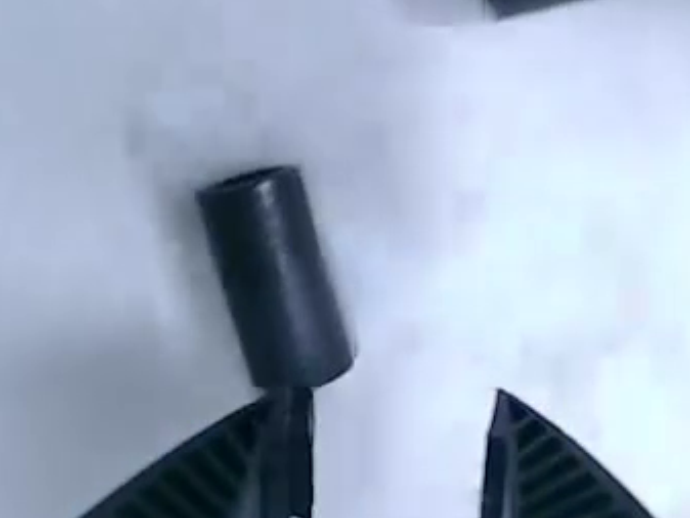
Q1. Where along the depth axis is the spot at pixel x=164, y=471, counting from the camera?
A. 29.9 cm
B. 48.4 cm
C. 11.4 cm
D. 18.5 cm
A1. C

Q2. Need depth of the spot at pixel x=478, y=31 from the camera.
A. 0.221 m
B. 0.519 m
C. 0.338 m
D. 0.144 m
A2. D

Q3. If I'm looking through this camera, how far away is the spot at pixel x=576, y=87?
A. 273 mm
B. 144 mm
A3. B

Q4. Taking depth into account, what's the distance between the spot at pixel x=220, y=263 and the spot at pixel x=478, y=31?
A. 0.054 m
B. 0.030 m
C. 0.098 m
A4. A

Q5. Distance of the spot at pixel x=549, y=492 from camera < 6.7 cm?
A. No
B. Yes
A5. A

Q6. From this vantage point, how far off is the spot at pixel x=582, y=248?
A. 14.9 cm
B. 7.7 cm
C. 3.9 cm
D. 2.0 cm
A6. A

